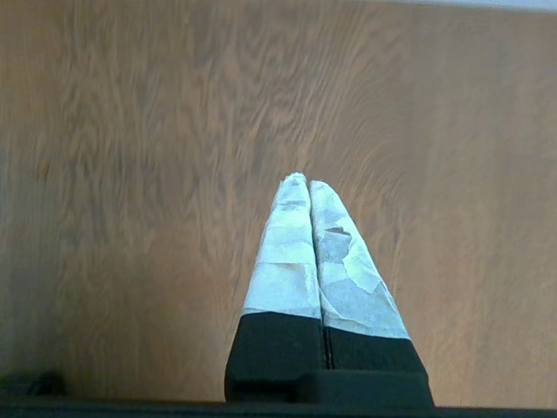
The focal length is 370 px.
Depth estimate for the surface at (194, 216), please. Approximately 21.9 in.
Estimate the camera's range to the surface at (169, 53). Estimated at 21.2 in.
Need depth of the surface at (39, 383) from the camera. Estimated at 21.5 in.
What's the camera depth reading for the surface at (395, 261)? I'd say 22.5 in.
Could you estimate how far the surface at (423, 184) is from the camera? Looks like 22.3 in.
